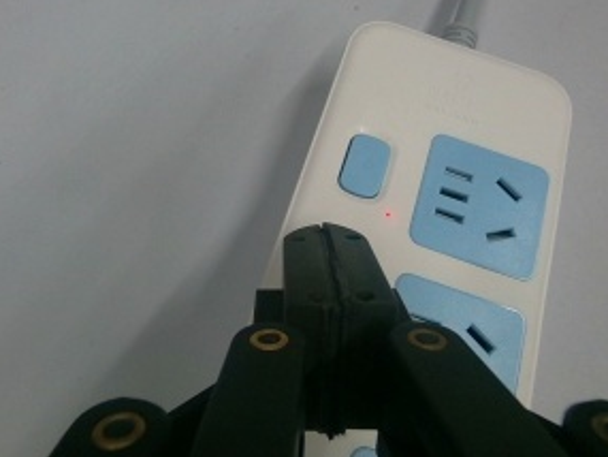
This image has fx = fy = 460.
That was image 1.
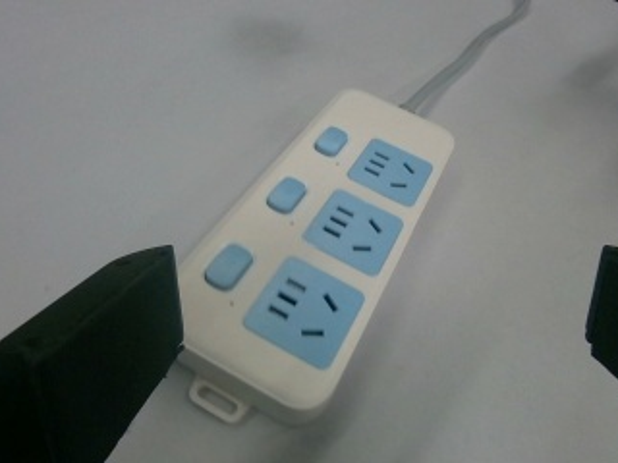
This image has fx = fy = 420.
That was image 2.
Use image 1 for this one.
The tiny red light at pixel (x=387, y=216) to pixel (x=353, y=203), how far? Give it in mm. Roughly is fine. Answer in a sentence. From the tiny red light at pixel (x=387, y=216) to pixel (x=353, y=203) it is 10 mm.
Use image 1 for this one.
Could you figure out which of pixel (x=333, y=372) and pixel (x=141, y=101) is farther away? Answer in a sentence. Between pixel (x=141, y=101) and pixel (x=333, y=372), the one that lies farther from the camera is pixel (x=141, y=101).
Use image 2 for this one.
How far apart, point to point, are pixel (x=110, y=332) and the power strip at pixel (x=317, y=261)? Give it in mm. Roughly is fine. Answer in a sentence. The distance from pixel (x=110, y=332) to the power strip at pixel (x=317, y=261) is 105 mm.
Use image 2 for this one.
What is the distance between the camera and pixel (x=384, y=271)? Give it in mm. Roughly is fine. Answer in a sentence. Pixel (x=384, y=271) lies at roughly 168 mm from the camera.
